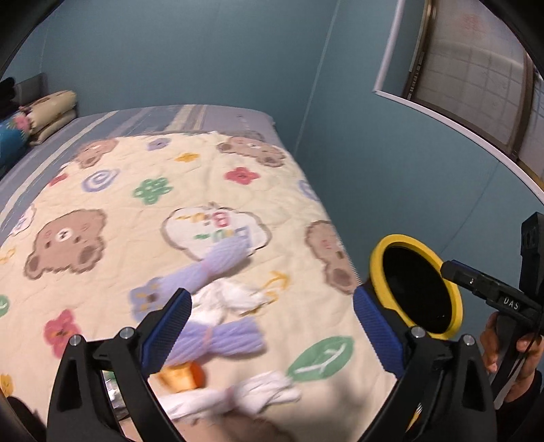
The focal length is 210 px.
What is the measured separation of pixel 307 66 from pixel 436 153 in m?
1.293

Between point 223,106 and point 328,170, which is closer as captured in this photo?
point 328,170

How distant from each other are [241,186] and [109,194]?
0.331 m

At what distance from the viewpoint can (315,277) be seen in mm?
333

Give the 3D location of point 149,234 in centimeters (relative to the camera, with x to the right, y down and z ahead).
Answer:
(-22.5, 0.5, 33.8)

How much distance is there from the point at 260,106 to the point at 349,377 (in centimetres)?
171.4

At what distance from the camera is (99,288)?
0.776 ft

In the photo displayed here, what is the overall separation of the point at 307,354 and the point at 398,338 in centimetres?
20.7

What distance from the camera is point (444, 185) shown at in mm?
465

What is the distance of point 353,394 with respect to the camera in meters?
0.190

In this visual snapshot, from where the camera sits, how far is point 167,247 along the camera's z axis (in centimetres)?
32.9

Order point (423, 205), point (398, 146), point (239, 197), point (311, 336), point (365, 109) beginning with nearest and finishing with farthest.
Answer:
point (311, 336) → point (239, 197) → point (423, 205) → point (398, 146) → point (365, 109)

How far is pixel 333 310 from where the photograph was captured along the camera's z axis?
28.9cm

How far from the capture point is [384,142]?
72.7 cm

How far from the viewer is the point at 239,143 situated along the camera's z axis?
640 millimetres

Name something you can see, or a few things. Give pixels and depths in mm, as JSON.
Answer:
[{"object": "yellow-rimmed bin", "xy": [416, 287], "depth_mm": 449}, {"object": "orange scrap", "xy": [183, 374], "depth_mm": 178}, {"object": "quilt", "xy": [101, 190], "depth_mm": 386}]

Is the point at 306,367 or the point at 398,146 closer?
the point at 306,367

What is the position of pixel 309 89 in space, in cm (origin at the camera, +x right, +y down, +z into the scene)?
(30.2, -113.4, 137.8)
